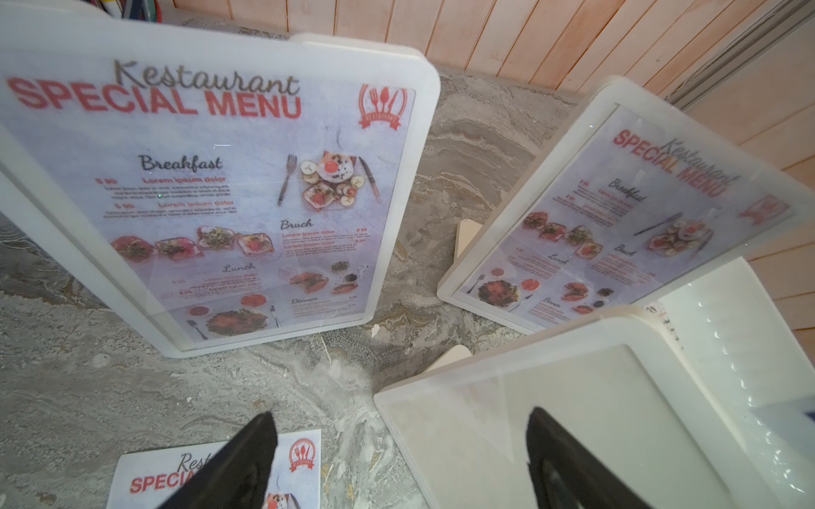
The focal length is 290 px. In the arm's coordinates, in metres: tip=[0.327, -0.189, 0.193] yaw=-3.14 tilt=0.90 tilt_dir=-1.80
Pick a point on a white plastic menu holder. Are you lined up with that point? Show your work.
White plastic menu holder: pixel (210, 161)
Spot straight below the gripper: (344, 402)
Gap right in the picture: about -0.078 m
Gap up in the picture: about 0.088 m
Picture right, in the arm's axes = (cos(yaw), sin(yaw)) = (cos(-3.14), sin(-3.14)) = (-1.000, -0.002)
Picture up, in the arm's axes = (-sin(yaw), cos(yaw)) = (0.002, -1.000)
Move = gap right * picture right + gap up * picture up = -0.078 * (-1.000, -0.002) + 0.088 * (0.002, -1.000) = (0.078, -0.088) m
Target = tip + move = (0.327, -0.189) + (0.078, -0.088) = (0.405, -0.277) m
Distance to move = sqrt(0.078^2 + (-0.088)^2) = 0.118 m
Lined up (within 0.02 m)? 0.118 >= 0.02, so no
